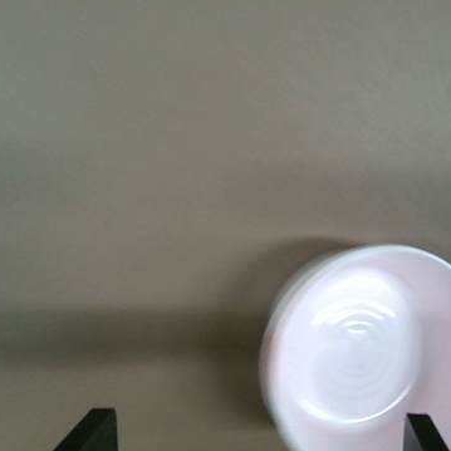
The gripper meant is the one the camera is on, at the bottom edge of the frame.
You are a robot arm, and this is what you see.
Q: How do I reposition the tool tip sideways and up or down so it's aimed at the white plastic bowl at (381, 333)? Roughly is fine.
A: 2 inches right and 0 inches up.
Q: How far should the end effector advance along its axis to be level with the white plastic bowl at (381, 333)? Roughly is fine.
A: 4 inches.
